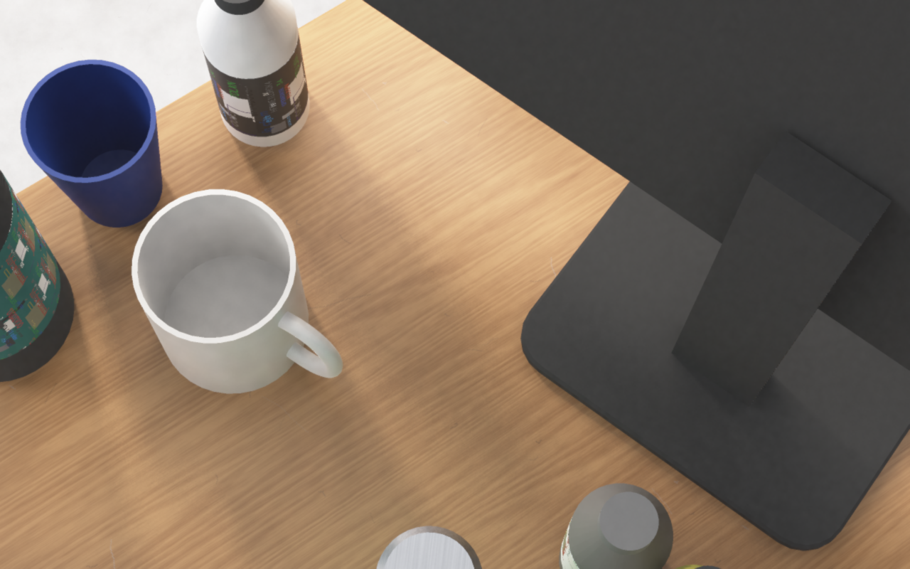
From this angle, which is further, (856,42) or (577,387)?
(577,387)

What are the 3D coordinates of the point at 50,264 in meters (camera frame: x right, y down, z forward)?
(-0.228, -0.011, 0.936)

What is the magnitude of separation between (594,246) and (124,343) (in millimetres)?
287

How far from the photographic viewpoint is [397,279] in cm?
100.4

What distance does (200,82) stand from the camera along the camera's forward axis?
189.4cm

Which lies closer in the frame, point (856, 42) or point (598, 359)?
point (856, 42)

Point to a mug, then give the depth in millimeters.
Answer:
(225, 291), 996 millimeters

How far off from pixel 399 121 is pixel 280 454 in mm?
223

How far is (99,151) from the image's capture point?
3.351 feet

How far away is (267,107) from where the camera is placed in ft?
3.22

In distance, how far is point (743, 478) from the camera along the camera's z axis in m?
0.96

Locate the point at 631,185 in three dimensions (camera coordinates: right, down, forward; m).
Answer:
(0.108, -0.061, 1.016)

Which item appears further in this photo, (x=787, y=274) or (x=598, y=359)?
(x=598, y=359)

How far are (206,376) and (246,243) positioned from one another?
0.281ft

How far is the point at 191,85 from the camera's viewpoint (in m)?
1.89

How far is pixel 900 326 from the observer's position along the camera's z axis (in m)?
0.82

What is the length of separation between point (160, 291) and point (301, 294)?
89mm

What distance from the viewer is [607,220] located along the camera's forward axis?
1.01 m
